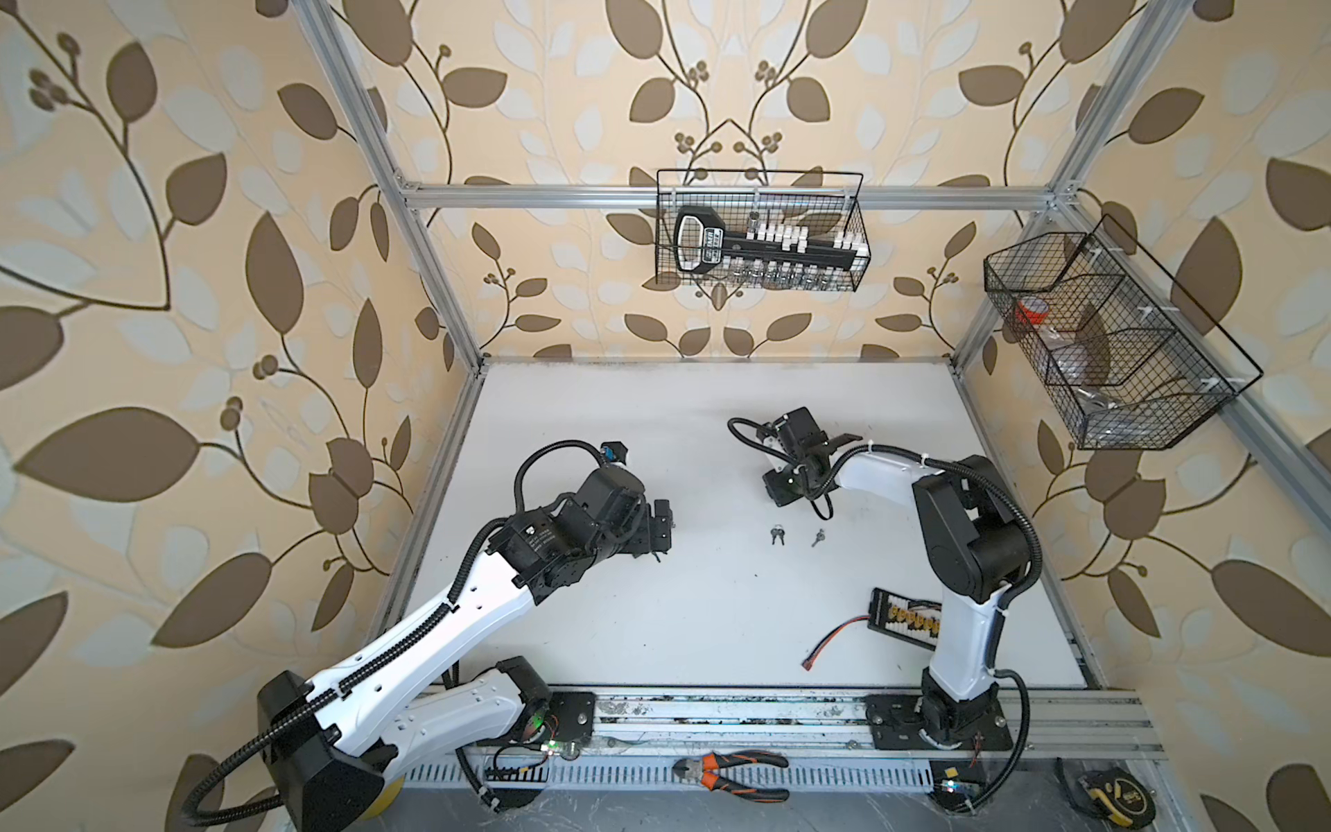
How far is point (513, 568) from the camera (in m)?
0.487
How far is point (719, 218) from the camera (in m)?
0.842
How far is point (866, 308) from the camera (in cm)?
114.6
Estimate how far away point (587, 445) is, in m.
0.691
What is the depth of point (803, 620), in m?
0.852
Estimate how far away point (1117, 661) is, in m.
0.819
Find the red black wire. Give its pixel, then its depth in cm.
(808, 664), 80.4 cm
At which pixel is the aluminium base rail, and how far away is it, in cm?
(817, 738), 74.1 cm
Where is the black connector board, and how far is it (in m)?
(909, 620), 0.828 m
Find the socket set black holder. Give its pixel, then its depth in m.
(778, 248), 0.846 m
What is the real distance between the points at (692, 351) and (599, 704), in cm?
77.9
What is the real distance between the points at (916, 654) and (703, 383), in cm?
70.8
